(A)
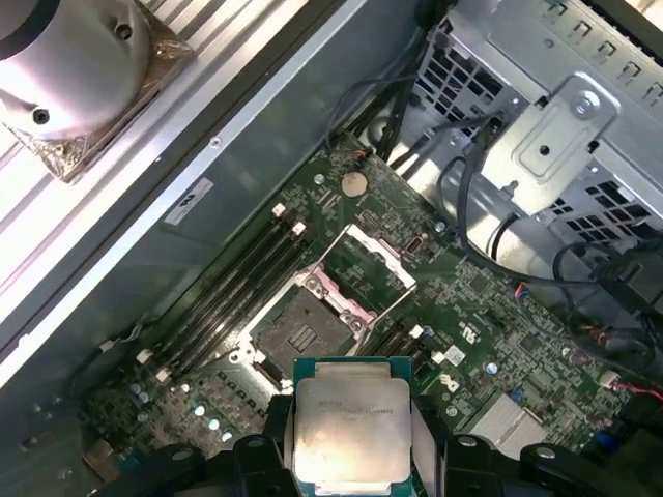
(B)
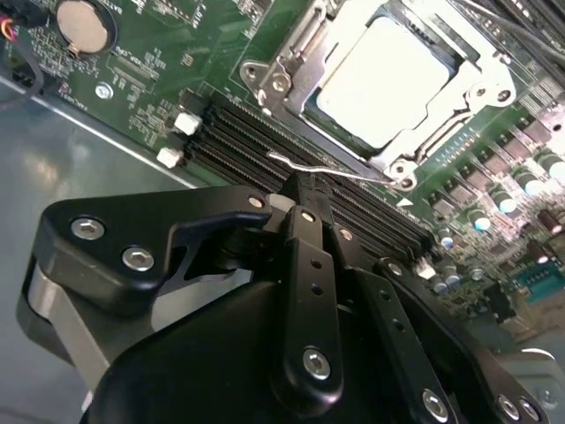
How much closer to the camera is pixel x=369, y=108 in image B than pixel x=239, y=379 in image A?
16.5 cm
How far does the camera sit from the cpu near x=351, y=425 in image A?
15.1 cm
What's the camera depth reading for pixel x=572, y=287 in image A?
29.6 cm
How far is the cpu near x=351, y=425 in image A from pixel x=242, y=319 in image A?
18.2 cm
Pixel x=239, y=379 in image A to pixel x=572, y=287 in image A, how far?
25.6 cm
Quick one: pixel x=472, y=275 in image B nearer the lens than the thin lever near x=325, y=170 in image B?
no
